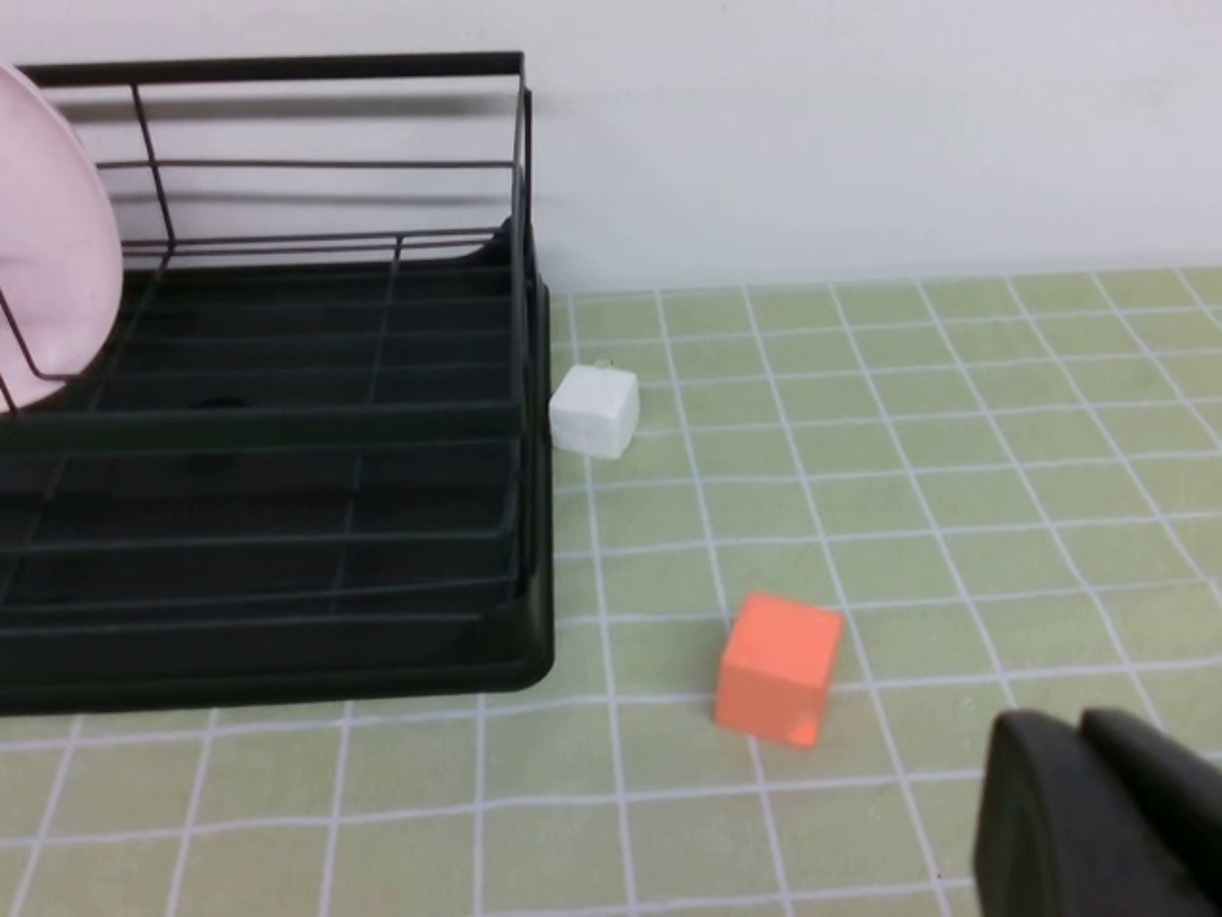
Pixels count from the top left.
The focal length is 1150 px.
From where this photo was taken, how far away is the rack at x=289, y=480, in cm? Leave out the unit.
47.7

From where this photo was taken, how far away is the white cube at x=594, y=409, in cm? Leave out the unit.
50.7

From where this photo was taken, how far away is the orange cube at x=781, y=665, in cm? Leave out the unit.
38.5

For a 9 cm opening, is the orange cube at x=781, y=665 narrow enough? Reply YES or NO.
YES.

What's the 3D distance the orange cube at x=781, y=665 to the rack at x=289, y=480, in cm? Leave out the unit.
21.9

